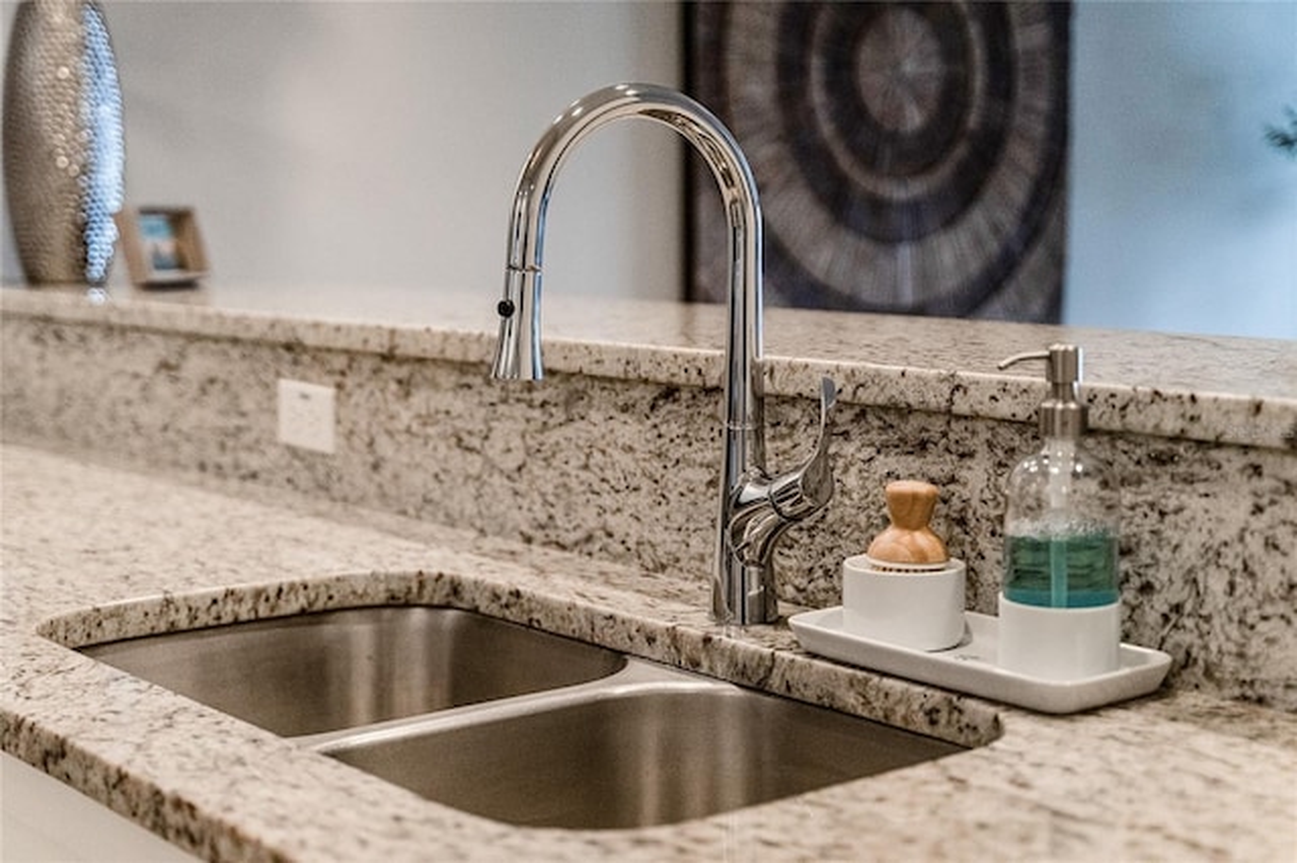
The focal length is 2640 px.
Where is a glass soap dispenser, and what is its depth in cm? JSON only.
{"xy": [1060, 543], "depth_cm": 156.6}
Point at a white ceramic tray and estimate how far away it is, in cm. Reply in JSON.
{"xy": [983, 667], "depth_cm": 160.4}
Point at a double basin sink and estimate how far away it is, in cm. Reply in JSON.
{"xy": [513, 716], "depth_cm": 174.1}
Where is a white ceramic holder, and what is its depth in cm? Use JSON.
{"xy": [904, 602], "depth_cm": 166.9}
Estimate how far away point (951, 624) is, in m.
1.671
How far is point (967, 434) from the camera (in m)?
1.736
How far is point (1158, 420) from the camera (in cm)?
161.6
